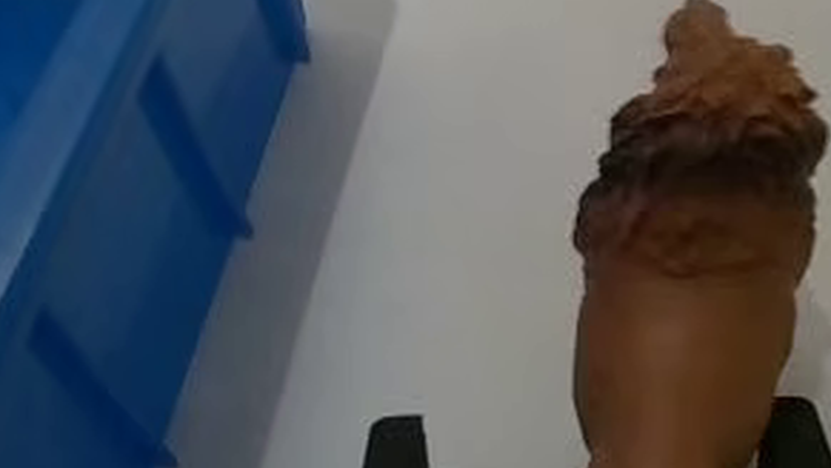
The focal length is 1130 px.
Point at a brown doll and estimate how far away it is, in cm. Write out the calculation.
Position in the image: (698, 295)
Edges: (577, 319), (786, 364)
Size in pixels = sqrt((786 - 577)^2 + (364 - 319)^2) = 214 px
True size ≈ 3.0 cm
Depth = focal length * true size / size in pixels = 1130 * 3.0 / 214 = 15.8 cm
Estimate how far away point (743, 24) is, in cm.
25.2
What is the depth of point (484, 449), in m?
0.191
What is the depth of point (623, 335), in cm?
14.4
